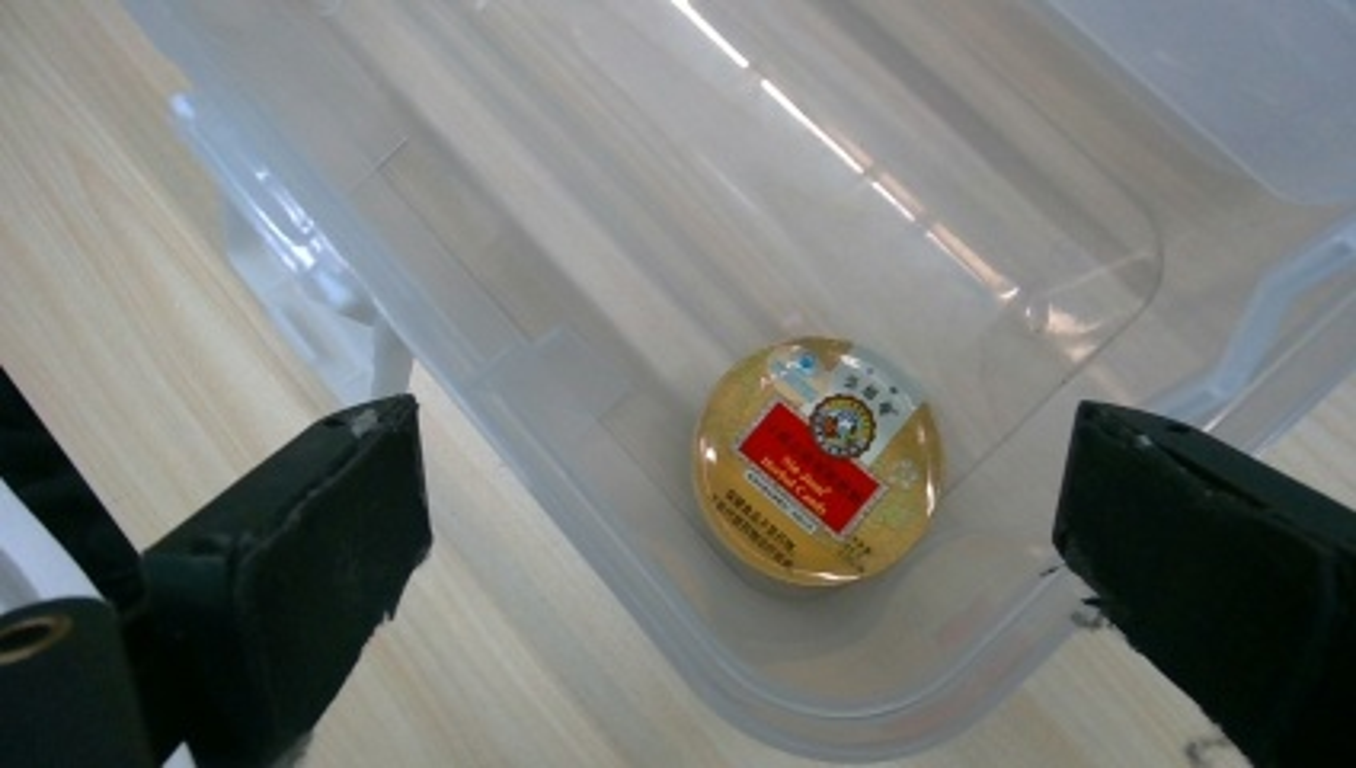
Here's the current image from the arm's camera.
Query: How far does the camera sit from the round gold candy tin at (817, 472) in cm? Answer in a sentence.
Result: It's 19.1 cm away.
Query: Before the grasp: does the round gold candy tin at (817, 472) fit within a 3 cm grip aperture?
Result: No
Query: distance from camera to the box at (570, 196) in cm? Answer in a sentence.
Result: I'd estimate 23.7 cm.
